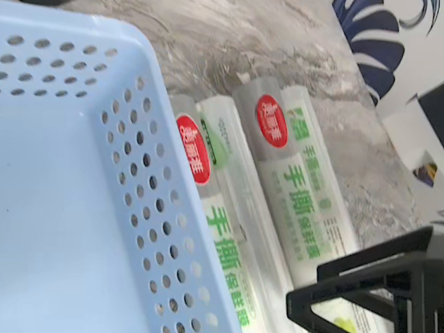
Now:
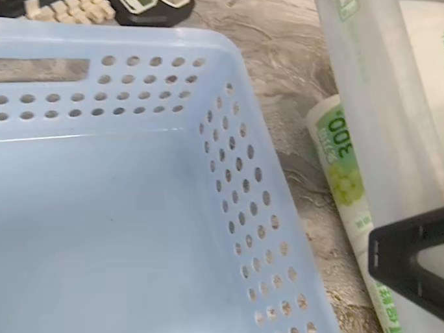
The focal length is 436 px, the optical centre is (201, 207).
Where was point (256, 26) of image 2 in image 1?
[154, 15]
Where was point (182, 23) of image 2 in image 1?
[81, 1]
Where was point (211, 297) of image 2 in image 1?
[109, 290]
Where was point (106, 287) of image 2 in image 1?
[0, 282]
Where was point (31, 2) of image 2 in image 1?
out of view
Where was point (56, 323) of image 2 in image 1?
out of view
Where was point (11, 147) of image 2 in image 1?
out of view
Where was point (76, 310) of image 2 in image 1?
out of view
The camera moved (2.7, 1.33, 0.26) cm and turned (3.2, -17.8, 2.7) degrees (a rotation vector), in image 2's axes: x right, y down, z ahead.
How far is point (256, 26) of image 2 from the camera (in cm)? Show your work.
Match in image 1: (154, 15)
Lens distortion: small, but non-square pixels can throw off triangulation
Depth by eye ≈ 42.1 cm
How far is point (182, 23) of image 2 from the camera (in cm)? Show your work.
Match in image 1: (81, 1)
Lens distortion: small, but non-square pixels can throw off triangulation
Depth by eye ≈ 38.7 cm
